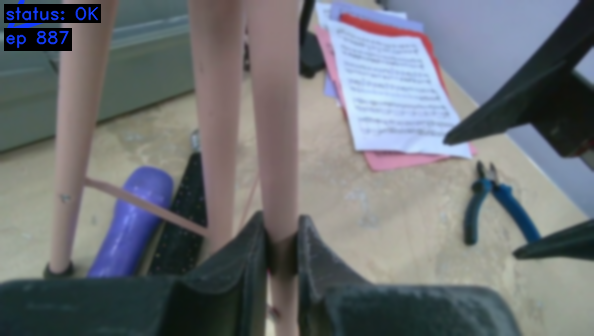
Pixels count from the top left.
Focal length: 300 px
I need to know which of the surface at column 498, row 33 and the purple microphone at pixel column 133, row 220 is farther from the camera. surface at column 498, row 33
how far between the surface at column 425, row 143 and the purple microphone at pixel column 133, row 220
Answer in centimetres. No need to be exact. 40
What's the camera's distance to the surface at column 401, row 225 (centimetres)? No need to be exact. 38
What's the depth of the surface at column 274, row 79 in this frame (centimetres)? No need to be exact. 9
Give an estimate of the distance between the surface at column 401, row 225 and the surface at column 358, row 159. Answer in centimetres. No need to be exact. 11
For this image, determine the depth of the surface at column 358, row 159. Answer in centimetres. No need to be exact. 43
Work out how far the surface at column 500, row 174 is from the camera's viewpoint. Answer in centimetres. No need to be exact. 48
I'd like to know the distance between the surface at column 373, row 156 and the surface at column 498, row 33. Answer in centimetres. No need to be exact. 37
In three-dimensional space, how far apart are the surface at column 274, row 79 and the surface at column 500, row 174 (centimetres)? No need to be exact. 52
